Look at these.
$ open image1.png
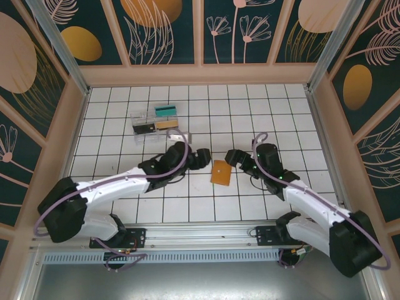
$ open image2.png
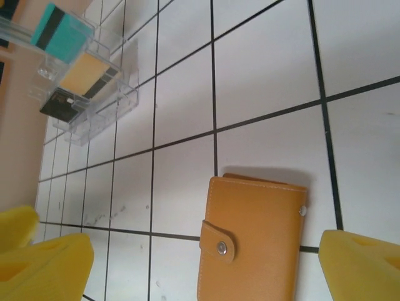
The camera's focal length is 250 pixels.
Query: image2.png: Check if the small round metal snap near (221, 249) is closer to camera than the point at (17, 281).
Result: No.
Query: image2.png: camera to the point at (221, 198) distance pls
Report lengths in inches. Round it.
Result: 8 in.
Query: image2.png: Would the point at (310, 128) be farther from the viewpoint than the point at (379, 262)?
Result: Yes.
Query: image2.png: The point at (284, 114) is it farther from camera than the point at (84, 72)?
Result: No.
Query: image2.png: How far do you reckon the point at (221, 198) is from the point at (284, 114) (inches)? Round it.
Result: 3 in.
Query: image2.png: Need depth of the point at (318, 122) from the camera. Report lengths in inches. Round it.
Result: 7 in.
